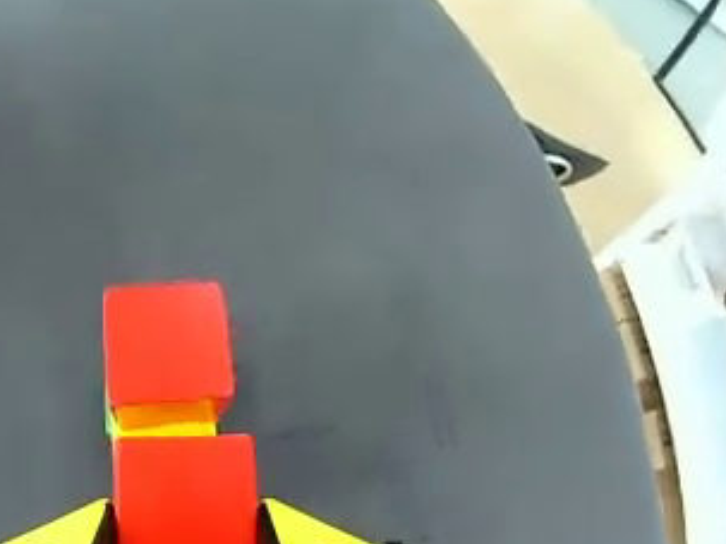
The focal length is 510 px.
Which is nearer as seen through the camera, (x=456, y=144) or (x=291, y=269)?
(x=291, y=269)

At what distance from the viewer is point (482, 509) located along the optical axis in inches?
9.62

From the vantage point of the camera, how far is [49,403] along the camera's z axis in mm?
190

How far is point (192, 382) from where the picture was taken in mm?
108

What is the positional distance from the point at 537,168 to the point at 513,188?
0.153 ft

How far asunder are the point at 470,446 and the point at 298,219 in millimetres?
158

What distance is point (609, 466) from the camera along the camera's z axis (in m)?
0.290

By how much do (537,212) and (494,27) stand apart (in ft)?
7.349

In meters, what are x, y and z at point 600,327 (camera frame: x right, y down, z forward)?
(0.176, 0.034, 0.340)

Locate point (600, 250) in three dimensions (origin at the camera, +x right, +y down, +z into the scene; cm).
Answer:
(85.3, -9.2, 165.7)

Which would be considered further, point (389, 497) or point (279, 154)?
point (279, 154)

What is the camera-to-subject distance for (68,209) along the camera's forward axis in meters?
0.240

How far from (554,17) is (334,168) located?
3022mm

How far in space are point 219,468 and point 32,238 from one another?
200mm

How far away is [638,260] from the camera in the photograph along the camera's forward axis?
144.3 cm

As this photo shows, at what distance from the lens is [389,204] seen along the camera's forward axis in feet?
1.040

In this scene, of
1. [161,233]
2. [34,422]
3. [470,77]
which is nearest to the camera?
[34,422]

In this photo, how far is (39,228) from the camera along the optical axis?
22.8cm

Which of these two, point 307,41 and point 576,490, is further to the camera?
point 307,41

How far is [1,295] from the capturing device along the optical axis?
0.204m

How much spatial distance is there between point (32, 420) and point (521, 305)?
287mm

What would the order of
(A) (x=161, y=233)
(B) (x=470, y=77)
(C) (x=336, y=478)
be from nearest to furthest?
(C) (x=336, y=478) → (A) (x=161, y=233) → (B) (x=470, y=77)

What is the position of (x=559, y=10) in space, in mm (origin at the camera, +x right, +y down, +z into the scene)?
(1371, -1630, 2763)
